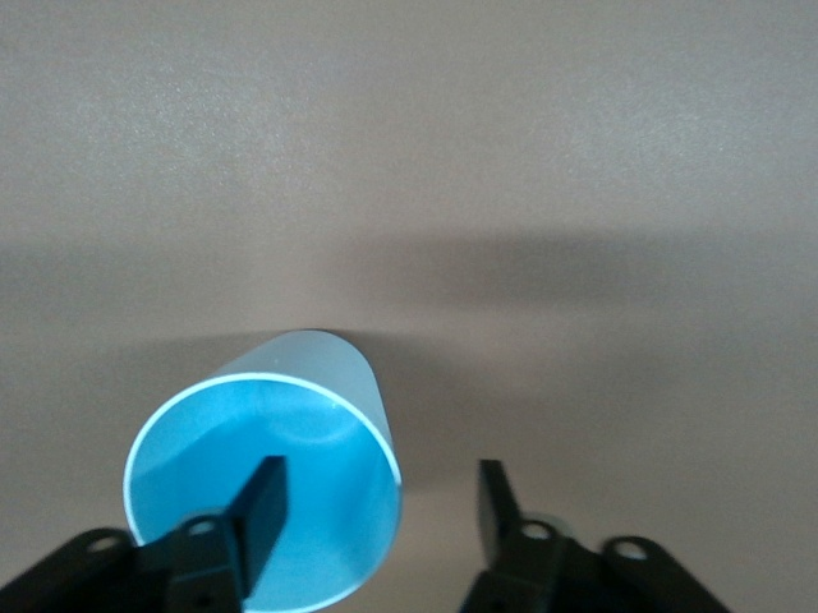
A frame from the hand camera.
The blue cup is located 6.8 centimeters from the end effector's fingertips.
